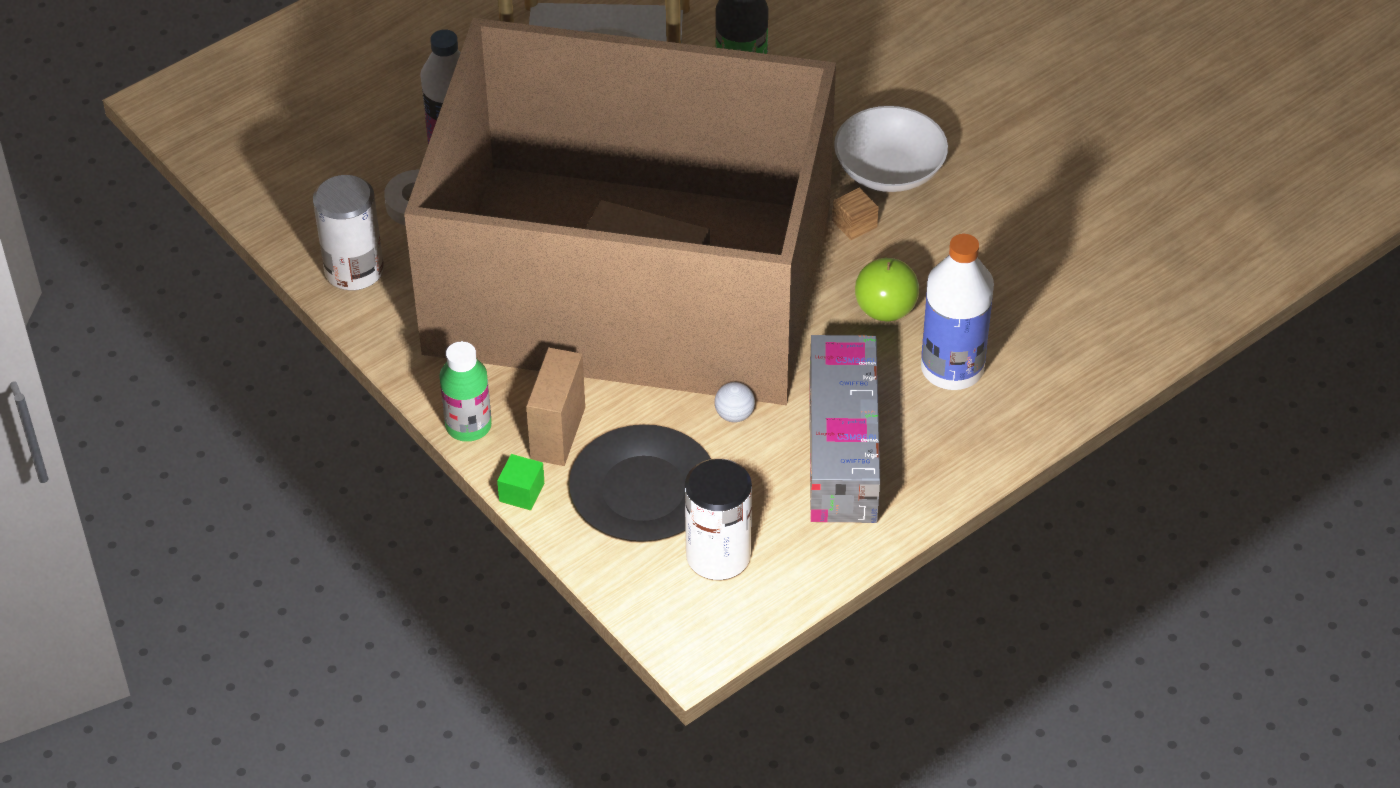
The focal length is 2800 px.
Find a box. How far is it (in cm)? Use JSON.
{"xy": [556, 406], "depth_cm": 286.9}
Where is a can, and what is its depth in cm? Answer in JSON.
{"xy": [718, 518], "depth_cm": 275.3}
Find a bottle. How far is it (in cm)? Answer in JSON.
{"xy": [465, 394], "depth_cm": 289.6}
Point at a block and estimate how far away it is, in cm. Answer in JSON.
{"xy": [521, 482], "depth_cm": 287.4}
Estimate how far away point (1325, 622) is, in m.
3.616
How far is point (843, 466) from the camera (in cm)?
283.9
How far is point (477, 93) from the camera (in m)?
3.075
